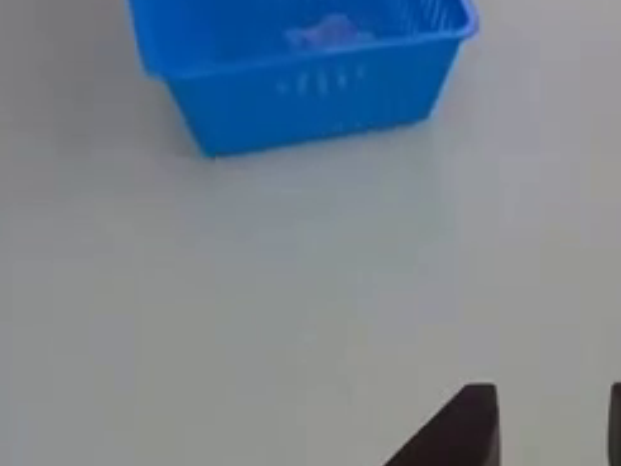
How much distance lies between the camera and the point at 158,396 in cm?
26.8

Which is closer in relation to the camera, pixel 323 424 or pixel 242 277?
pixel 323 424

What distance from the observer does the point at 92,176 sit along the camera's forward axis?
32.2 centimetres

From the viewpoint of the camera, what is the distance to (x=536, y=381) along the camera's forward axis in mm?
262

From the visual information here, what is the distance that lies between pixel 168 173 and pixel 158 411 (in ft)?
0.311

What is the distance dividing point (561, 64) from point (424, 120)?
71mm

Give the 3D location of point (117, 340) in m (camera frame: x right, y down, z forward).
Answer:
(-0.059, 0.035, 0.281)

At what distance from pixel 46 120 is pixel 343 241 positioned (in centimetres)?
12.2

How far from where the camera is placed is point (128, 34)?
36.6cm

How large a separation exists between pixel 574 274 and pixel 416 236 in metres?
0.058

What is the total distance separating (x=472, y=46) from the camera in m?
0.359

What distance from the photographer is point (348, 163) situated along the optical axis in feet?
1.055

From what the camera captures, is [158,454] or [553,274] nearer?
[158,454]

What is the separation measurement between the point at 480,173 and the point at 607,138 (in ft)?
0.189

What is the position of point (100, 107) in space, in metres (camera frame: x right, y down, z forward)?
(-0.077, -0.047, 0.342)

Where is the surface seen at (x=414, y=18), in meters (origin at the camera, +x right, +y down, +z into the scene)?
(0.041, -0.083, 0.327)

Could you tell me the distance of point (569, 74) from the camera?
0.347m

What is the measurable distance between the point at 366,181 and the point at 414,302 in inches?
2.21

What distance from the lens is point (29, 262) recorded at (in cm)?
30.1

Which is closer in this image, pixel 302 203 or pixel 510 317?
pixel 510 317

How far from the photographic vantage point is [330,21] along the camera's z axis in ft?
1.185
